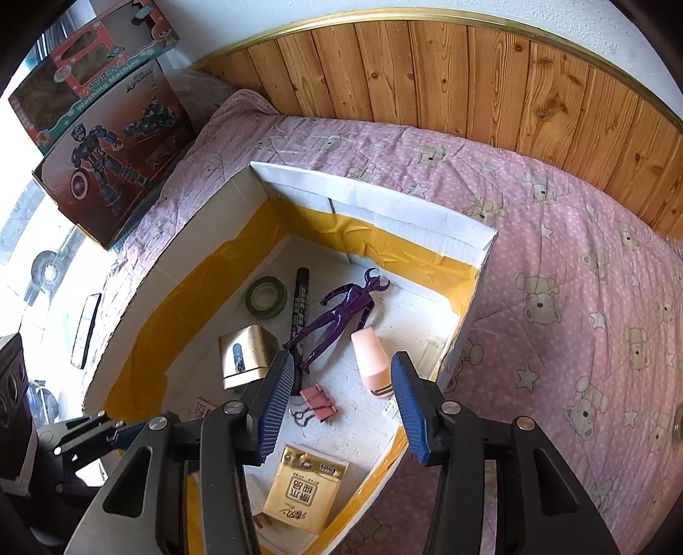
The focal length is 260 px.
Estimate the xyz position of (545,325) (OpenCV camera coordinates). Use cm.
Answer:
(20.6, 3.7, 20.5)

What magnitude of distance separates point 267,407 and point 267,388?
1.1 cm

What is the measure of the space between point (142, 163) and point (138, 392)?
633 mm

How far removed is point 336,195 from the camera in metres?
0.191

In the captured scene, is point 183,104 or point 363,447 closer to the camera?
point 363,447

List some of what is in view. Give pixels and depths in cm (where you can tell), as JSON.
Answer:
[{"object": "binder clip", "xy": [318, 405], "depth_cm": 21.3}, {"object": "yellow packet", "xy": [305, 490], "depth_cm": 16.4}, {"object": "box", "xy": [375, 200], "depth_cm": 17.2}, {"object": "pink bear-print quilt", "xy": [576, 299]}]

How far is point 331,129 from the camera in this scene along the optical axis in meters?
0.440

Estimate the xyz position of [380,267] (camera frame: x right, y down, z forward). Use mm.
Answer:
(37, -21, 247)

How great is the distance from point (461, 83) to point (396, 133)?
5.90 inches

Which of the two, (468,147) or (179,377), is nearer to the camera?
(179,377)

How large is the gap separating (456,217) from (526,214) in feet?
0.713

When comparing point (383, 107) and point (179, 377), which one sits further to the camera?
point (383, 107)

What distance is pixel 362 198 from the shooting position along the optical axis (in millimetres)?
177

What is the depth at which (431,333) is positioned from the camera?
230mm

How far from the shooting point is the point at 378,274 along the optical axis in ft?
0.865

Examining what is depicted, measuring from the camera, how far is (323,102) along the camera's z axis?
17.58 inches

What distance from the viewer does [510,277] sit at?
0.238 m

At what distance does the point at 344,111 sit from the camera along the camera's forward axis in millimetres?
448
